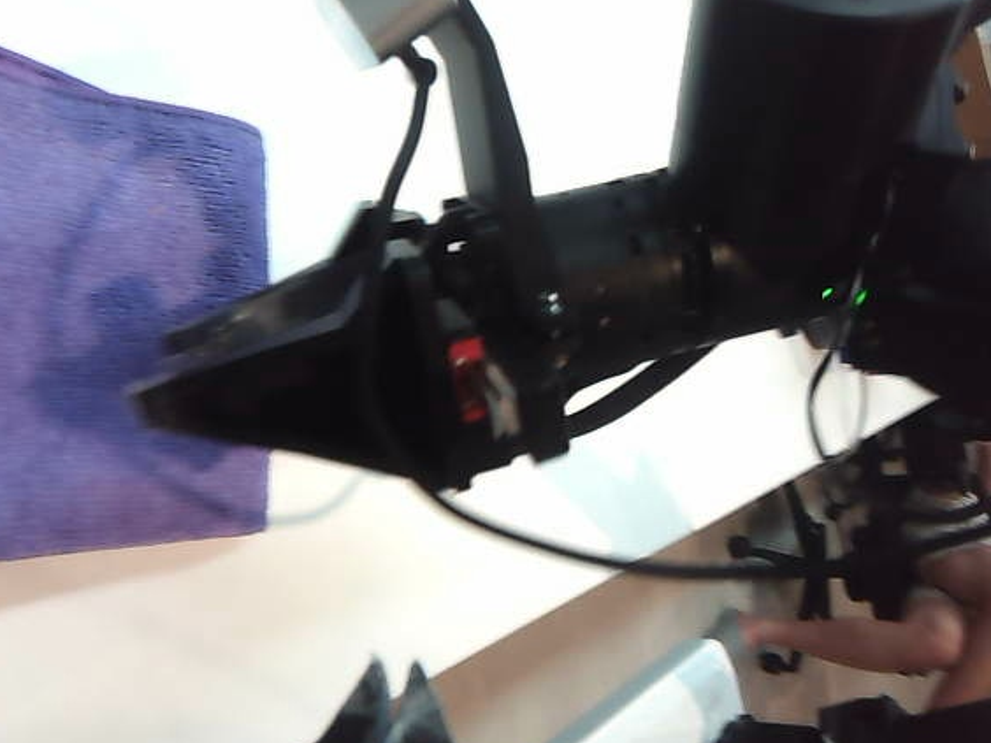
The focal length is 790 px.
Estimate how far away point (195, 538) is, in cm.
28.1
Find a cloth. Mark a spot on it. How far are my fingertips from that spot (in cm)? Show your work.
Where the fingertips would meet: at (393, 694), depth ≈ 9.5 cm
Cloth: at (62, 302), depth ≈ 24.8 cm
Forward = object depth - fingertip depth = 24.8 - 9.5 = 15.3 cm
Right of the fingertips ≈ -11.7 cm
Down from the fingertips ≈ -6.0 cm
Total distance = √(forward² + right² + down²) = √(15.3² + (-11.7)² + (-6.0)²) = 20.2 cm
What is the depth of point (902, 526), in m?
2.373
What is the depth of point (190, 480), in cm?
27.4
